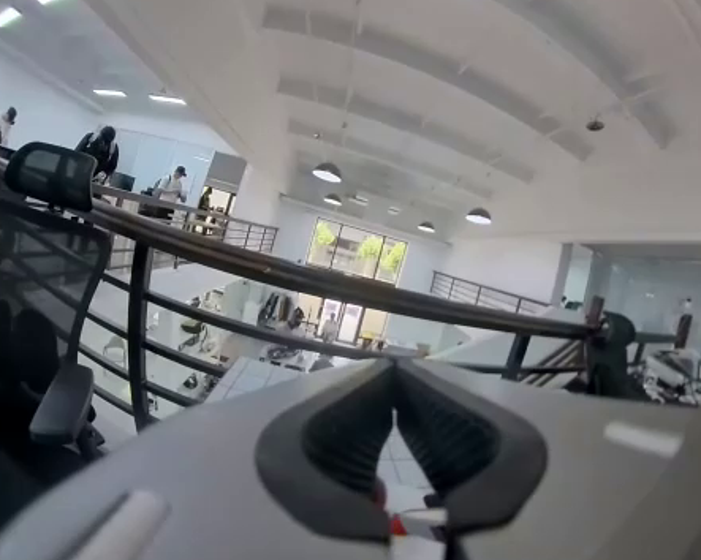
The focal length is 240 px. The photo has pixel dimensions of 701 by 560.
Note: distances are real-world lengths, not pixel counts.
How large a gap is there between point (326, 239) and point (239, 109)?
395.5 cm

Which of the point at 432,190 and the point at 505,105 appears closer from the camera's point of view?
the point at 505,105

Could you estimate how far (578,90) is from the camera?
4.934 ft

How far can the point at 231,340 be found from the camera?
5.420m

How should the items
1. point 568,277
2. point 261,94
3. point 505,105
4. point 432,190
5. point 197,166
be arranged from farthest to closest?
point 432,190 → point 197,166 → point 568,277 → point 261,94 → point 505,105

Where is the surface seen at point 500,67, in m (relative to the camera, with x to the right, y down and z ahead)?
(1.748, -2.530, 1.808)

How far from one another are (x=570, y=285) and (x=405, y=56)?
516.5 cm

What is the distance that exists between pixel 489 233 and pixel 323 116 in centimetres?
457.4

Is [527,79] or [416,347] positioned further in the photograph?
[416,347]

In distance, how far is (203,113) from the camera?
7.623ft

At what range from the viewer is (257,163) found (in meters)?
4.343

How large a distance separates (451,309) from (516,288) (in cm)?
467.7

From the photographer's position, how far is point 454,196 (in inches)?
219.97

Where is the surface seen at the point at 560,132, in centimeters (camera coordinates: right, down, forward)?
(319.7, -219.7, 235.0)

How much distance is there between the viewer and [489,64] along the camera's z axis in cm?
184.0

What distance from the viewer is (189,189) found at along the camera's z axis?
438.6 centimetres

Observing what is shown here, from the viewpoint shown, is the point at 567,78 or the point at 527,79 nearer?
the point at 567,78

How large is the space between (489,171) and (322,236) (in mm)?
4505

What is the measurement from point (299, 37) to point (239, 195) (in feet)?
10.625

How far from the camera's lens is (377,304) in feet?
2.372

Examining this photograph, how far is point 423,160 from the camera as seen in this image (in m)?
4.765

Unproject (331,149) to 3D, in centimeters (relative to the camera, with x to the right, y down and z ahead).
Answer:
(-53.0, -312.1, 523.3)

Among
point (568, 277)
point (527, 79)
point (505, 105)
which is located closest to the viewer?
point (527, 79)
